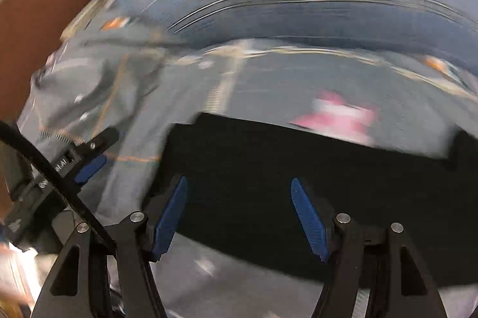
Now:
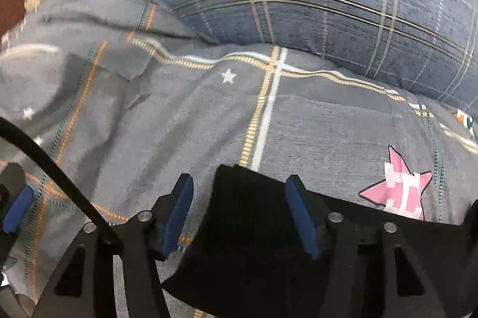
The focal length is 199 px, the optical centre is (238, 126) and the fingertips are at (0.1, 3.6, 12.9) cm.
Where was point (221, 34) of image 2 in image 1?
[204, 38]
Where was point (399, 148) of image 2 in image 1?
[342, 91]
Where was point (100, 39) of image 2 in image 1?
[123, 52]
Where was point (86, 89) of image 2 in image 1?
[117, 82]
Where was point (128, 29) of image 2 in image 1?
[142, 44]
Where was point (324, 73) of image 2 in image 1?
[276, 49]
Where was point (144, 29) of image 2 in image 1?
[153, 42]
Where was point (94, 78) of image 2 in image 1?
[122, 75]
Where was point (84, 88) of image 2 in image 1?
[116, 82]
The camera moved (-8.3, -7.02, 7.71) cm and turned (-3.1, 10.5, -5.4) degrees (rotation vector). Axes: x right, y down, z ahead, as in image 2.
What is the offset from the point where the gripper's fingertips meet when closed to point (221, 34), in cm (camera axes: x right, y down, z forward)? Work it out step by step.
In image 1: (204, 38)
Lens distortion: small
Without the rotation = (204, 38) rotated by (3.1, -10.5, 5.4) degrees = (173, 15)
Shift in x = 173 − 221 = -48 px
Pixels from centre = 173 − 238 = -65 px
Depth = (focal length × move right − pixels from centre × move ahead) ÷ shift = (199 × (-8.3) − (-65) × 7.71) ÷ (-48) = (-1651.7 − (-501.15)) ÷ (-48) = -1150.55 ÷ (-48) = 24.0 cm
Right of the camera ≈ -2.3 cm
Down from the camera ≈ -12.1 cm
Offset = (right, down, depth) − fingertips = (-2.3, -12.1, 24.0) − (0.1, 3.6, 12.9) = (-2.4, -15.7, 11.1) cm
Between the fingers? no
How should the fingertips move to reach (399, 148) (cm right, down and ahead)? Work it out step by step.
In image 1: (342, 91)
Lens distortion: too large to triangulate
Depth by eye ≈ 15.8 cm
Right of the camera ≈ 17.0 cm
Down from the camera ≈ 2.3 cm
Offset = (right, down, depth) − fingertips = (17.0, 2.3, 15.8) − (0.1, 3.6, 12.9) = (16.9, -1.3, 2.9) cm
Between the fingers? no
